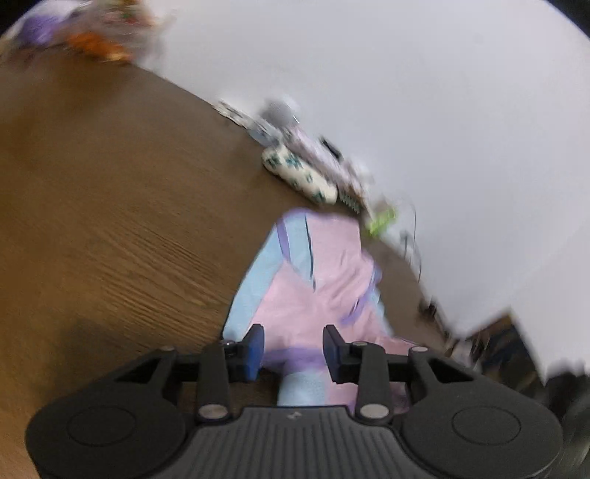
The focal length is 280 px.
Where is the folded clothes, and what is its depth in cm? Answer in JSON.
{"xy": [299, 173], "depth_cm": 47.2}
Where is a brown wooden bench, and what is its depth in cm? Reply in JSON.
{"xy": [111, 206], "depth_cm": 19.2}
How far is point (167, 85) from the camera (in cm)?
45.4
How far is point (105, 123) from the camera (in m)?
0.249
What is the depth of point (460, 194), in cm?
77.4
